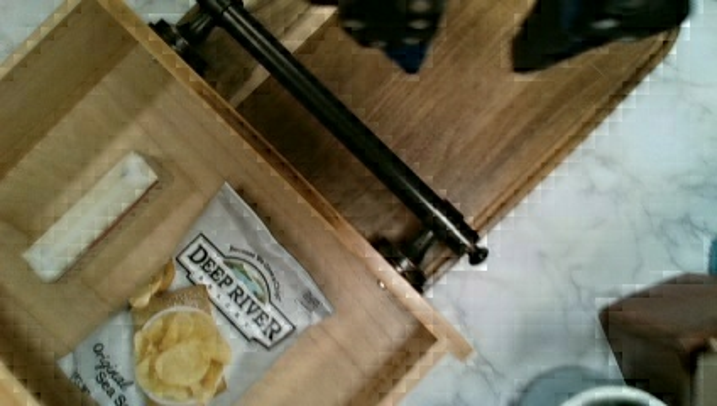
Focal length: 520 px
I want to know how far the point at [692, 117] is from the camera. It's roughly 17.6 in from the lens.
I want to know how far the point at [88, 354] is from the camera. It's roughly 15.2 in from the lens.
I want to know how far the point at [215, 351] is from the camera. It's roughly 14.6 in from the lens.
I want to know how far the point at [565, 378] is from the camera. It's roughly 17.1 in from the lens.
